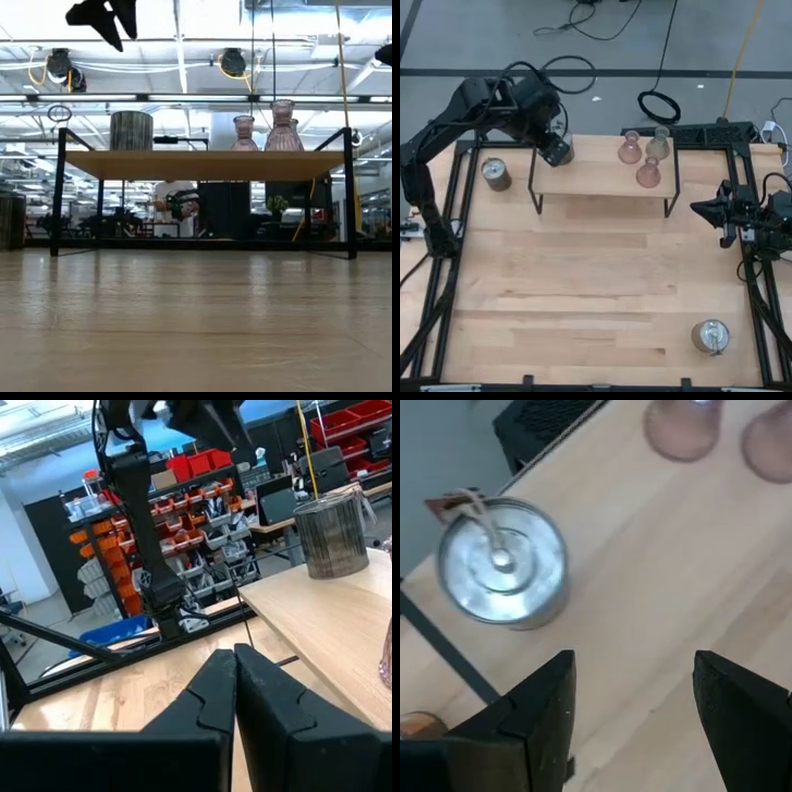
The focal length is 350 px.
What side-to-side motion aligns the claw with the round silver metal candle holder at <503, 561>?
Left 2.6 inches.
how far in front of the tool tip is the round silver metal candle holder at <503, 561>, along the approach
4.0 inches.
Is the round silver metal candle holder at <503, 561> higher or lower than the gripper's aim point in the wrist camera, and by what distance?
Up 0.3 inches.
